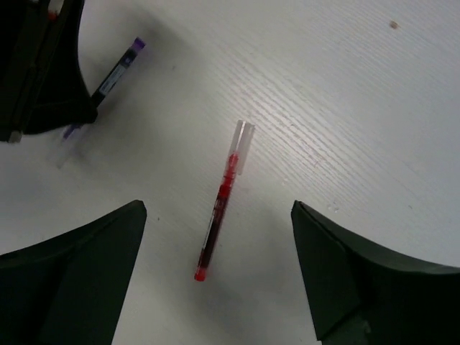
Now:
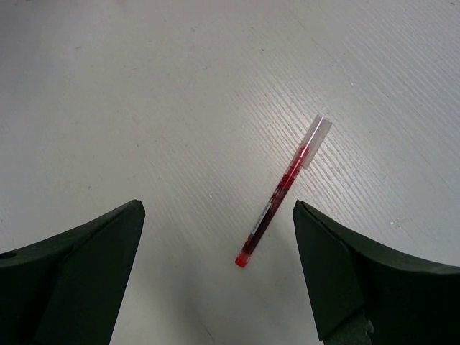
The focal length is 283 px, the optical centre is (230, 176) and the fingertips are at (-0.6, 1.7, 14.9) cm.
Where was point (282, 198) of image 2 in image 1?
[224, 208]
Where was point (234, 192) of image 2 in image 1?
[179, 211]
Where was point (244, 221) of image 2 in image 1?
[194, 236]
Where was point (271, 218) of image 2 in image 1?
[217, 230]
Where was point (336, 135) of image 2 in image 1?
[262, 135]
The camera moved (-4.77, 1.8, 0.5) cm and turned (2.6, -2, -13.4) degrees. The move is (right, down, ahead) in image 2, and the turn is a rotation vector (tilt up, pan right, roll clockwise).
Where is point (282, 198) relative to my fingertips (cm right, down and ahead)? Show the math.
Match in image 1: (224, 208)
Lens distortion: small
Corrected for the turn = (224, 208) rotated by (-2.6, 2, 13.4) degrees = (225, 220)
Disparity in x = 225 - 282 = -57 px
Pixels from centre = 225 - 230 = -5 px
Depth = (focal length · move right - pixels from centre · move ahead) / disparity = (283 · (-4.77) - (-5) · 0.5) / (-57) = (-1349.91 - (-2.5)) / (-57) = -1347.41 / (-57) = 23.6 cm
Right of the camera = (x - centre x) · depth / focal length = (282 - 230) · 23.6 / 283 = 4.3 cm
Down from the camera = (y - centre y) · depth / focal length = (198 - 176) · 23.6 / 283 = 1.8 cm
From the fingertips = (right, down, depth) - fingertips = (4.3, 1.8, 23.6) - (-0.6, 1.7, 14.9) = (4.9, 0.1, 8.7) cm
Between the fingers? no
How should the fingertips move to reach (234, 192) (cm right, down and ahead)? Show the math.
Match in image 1: (179, 211)
Lens distortion: small
Corrected for the turn = (179, 211) rotated by (-2.6, 2, 13.4) degrees = (181, 212)
Disparity in x = 181 - 234 = -53 px
Pixels from centre = 181 - 230 = -49 px
Depth = (focal length · move right - pixels from centre · move ahead) / disparity = (283 · (-4.77) - (-49) · 0.5) / (-53) = (-1349.91 - (-24.5)) / (-53) = -1325.41 / (-53) = 25.0 cm
Right of the camera = (x - centre x) · depth / focal length = (234 - 230) · 25.0 / 283 = 0.4 cm
Down from the camera = (y - centre y) · depth / focal length = (192 - 176) · 25.0 / 283 = 1.4 cm
From the fingertips = (right, down, depth) - fingertips = (0.4, 1.4, 25.0) - (-0.6, 1.7, 14.9) = (1.0, -0.3, 10.1) cm
Between the fingers? no
